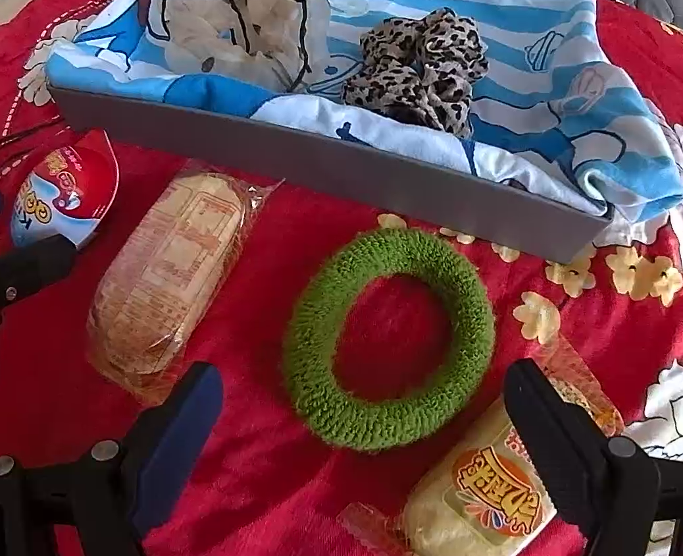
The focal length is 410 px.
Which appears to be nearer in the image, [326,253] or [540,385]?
[540,385]

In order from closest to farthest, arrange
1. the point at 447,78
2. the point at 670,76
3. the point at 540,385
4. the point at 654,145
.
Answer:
1. the point at 540,385
2. the point at 654,145
3. the point at 447,78
4. the point at 670,76

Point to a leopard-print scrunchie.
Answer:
(416, 71)

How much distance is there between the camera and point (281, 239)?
0.17 meters

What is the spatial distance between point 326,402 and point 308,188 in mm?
98

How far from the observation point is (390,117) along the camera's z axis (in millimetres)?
163

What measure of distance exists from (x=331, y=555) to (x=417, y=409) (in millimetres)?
61

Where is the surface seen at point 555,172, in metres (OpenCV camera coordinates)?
(0.082, -0.040, 0.137)

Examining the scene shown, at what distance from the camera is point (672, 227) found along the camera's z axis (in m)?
0.16

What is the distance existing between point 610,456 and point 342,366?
9.7cm

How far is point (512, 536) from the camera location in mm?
98

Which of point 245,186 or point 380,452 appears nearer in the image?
point 380,452

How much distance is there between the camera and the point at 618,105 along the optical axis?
0.13 m

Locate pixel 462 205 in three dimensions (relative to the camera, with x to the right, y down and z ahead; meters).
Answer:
(0.049, -0.029, 0.156)

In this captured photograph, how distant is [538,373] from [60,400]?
18.0cm

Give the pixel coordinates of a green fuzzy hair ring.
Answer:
(390,341)

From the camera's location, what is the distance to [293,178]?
0.18 m

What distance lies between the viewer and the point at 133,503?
0.198ft

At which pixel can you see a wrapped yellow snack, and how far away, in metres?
[476,512], 0.103 metres

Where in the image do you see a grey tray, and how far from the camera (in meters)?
(304, 163), 0.165 meters

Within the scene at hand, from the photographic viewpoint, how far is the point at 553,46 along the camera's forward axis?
20.7 cm
